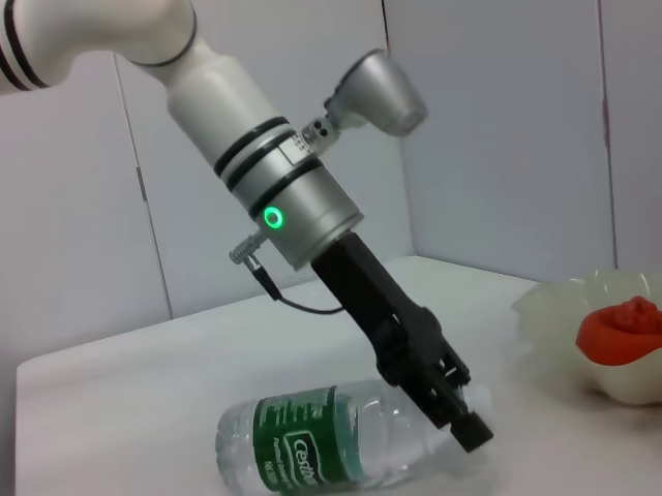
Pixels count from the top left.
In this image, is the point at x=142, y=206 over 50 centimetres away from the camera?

yes

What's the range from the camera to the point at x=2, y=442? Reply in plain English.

The camera is 78.3 centimetres from the point at x=2, y=442.

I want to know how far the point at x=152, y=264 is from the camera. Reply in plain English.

About 85.0 centimetres from the camera.

